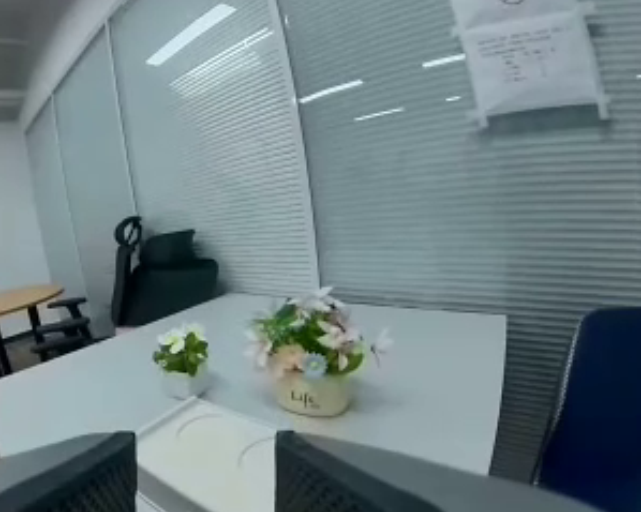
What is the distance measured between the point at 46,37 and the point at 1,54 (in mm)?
1022

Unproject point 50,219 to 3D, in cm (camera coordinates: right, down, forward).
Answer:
(-256.7, -41.5, 240.5)

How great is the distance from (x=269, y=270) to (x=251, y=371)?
0.614m

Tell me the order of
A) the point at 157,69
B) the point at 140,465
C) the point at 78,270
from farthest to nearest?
the point at 78,270 > the point at 157,69 > the point at 140,465

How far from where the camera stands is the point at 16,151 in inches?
97.47

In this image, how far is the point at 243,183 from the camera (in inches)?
48.42

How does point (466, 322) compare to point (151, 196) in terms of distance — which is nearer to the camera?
point (466, 322)

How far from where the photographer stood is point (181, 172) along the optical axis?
54.36 inches

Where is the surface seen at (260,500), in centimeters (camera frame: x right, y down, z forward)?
(-4.0, 23.1, 26.1)

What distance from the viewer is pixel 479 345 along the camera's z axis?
2.356 ft

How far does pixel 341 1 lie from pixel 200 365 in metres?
1.115

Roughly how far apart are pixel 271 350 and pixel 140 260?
1.223 m

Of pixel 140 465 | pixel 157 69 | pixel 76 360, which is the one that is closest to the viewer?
pixel 140 465

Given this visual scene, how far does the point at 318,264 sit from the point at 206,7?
1160mm

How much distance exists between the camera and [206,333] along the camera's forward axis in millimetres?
893

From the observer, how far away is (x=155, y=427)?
34.6 centimetres

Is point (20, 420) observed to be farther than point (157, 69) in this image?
No

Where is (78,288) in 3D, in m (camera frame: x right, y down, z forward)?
(-2.081, 0.271, 2.277)

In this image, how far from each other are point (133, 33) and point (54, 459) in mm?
2026

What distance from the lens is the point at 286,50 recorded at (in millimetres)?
1037

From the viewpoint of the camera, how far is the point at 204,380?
1.863 feet

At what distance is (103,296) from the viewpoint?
201.8cm

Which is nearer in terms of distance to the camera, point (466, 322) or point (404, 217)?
point (466, 322)
